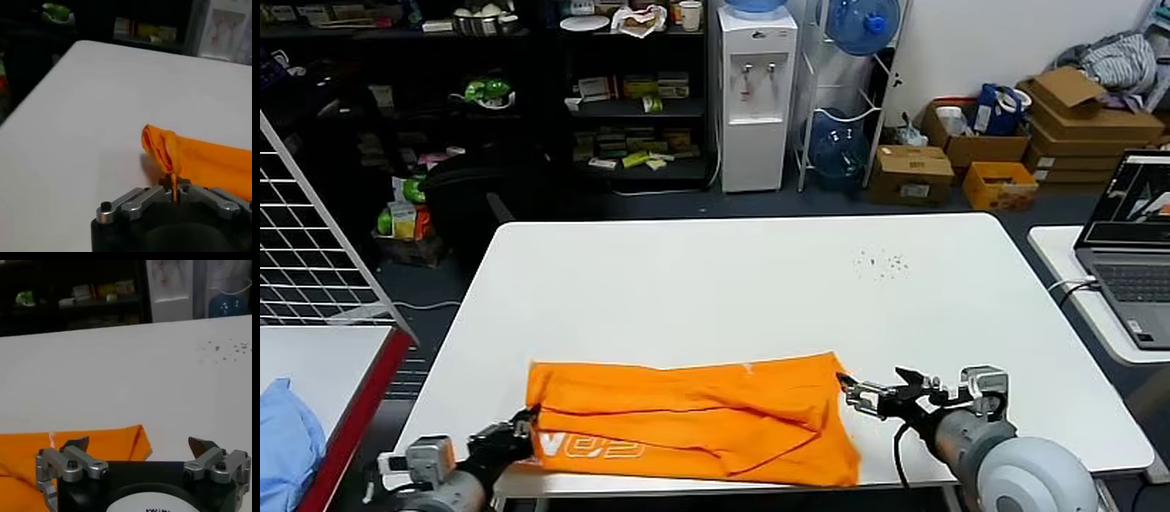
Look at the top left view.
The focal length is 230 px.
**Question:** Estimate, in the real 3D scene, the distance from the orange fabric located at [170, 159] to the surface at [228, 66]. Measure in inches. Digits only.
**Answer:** 18.1

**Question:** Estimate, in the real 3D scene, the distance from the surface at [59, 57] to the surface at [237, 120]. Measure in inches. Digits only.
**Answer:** 36.6

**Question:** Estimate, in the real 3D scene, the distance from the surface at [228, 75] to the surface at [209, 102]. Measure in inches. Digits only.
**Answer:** 6.4

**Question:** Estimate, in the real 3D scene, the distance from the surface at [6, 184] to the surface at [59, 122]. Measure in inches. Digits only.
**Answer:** 4.6

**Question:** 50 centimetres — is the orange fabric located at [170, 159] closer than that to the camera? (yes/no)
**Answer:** Yes

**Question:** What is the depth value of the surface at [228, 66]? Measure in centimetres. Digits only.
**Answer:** 59.1

